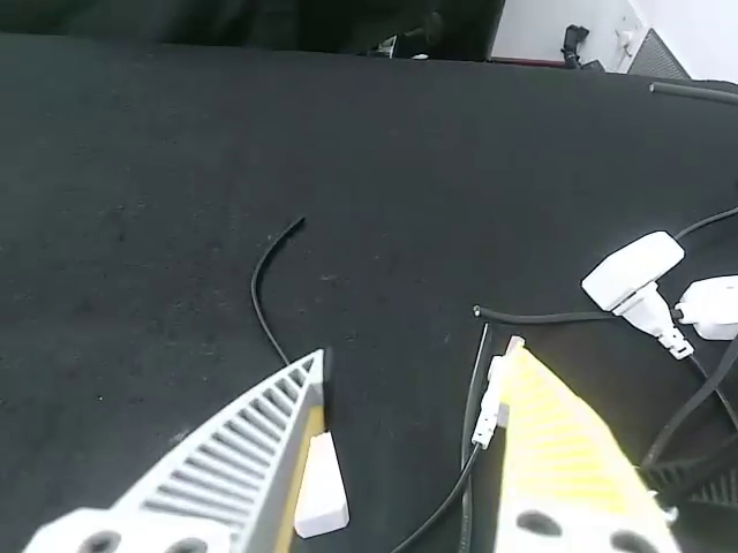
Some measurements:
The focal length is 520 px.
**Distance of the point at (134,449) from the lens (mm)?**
217

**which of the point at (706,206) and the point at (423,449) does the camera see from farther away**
point at (706,206)

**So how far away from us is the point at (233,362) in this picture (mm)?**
242

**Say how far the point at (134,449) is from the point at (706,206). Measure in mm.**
343

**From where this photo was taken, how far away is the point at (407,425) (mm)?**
230

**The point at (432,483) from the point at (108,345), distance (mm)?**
158

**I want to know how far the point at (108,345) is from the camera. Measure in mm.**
244

